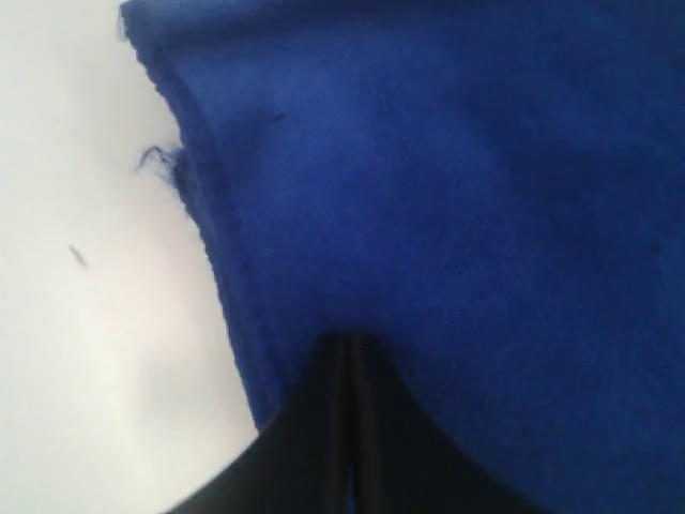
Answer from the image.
From where the picture was taken, the spot at pixel (396, 483) is about 6.5 cm away.
Measured from the camera, the towel seen at (450, 193) is 11.7 cm away.
The distance from the camera to the spot at pixel (294, 413) is 8.3 cm.
Seen from the camera, the spot at pixel (43, 90) lies further off than the spot at pixel (678, 337) by about 2.4 cm.
